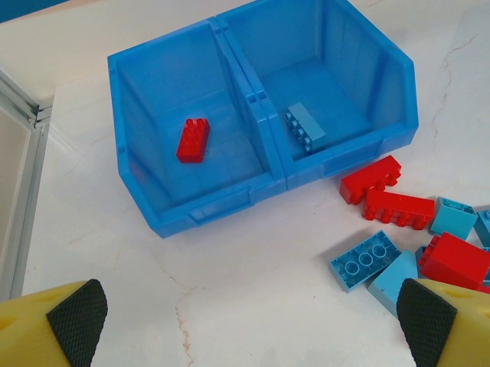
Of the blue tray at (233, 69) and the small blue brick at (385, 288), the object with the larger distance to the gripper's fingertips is the blue tray.
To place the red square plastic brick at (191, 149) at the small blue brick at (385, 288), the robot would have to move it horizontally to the right in the image.
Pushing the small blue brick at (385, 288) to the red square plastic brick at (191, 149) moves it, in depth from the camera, farther
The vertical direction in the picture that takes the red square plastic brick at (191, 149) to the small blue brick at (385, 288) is down.
